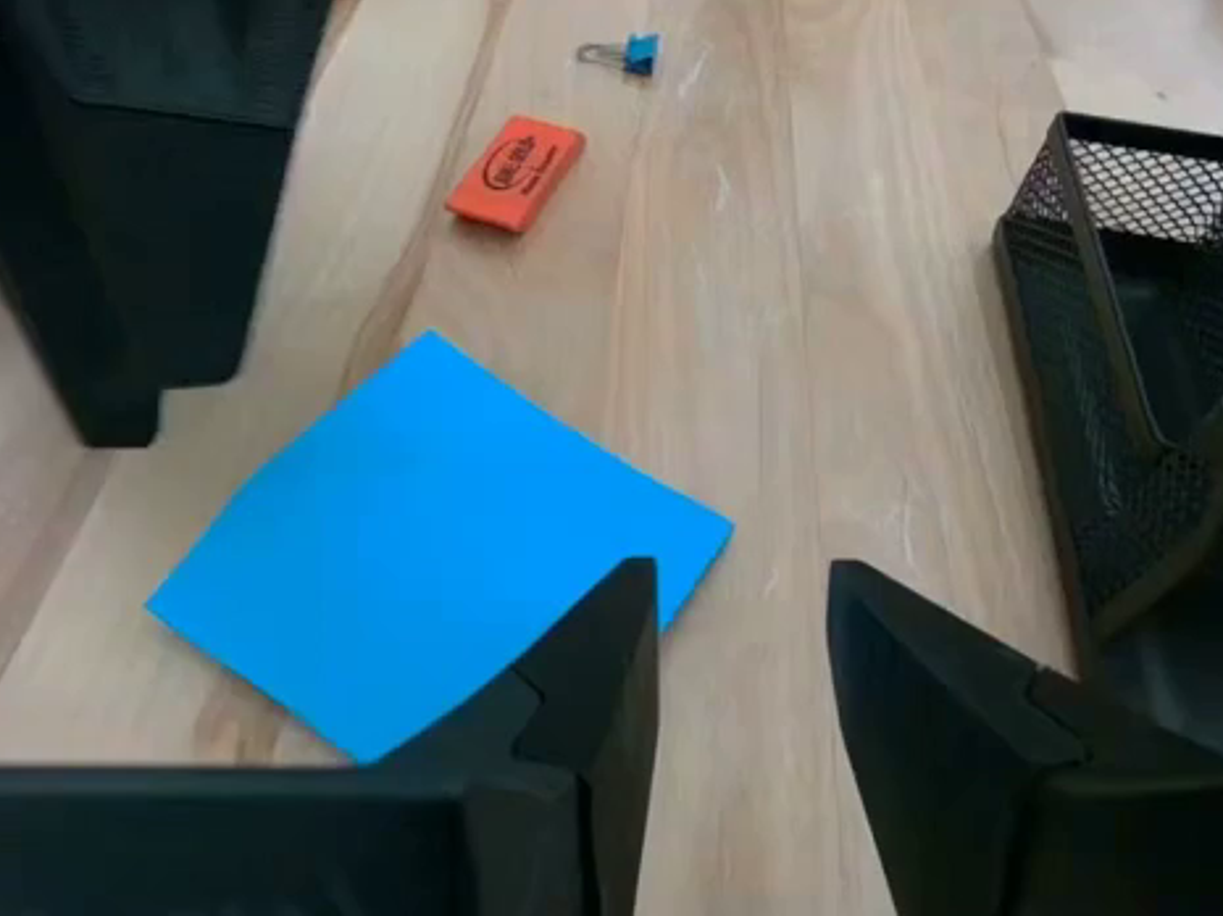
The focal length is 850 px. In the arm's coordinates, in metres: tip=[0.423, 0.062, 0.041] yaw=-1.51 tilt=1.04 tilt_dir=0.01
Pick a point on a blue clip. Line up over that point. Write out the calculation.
Blue clip: at (632, 53)
Going straight down, the gripper lands at: (697, 725)
Offset right in the image ≈ -0.016 m
Offset up in the image ≈ 0.205 m
Image right, in the arm's axes = (cos(yaw), sin(yaw)) = (cos(-1.51), sin(-1.51)) = (0.061, -0.998)
Image up, in the arm's axes = (-sin(yaw), cos(yaw)) = (0.998, 0.061)
Move = offset right * image right + offset up * image up = -0.016 * (0.061, -0.998) + 0.205 * (0.998, 0.061) = (0.204, 0.028) m
Goal = tip + move = (0.423, 0.062) + (0.204, 0.028) = (0.627, 0.090) m
Distance to move = sqrt(0.204^2 + 0.028^2) = 0.206 m
Lined up before moving (within 0.02 m)? 0.206 >= 0.02, so no
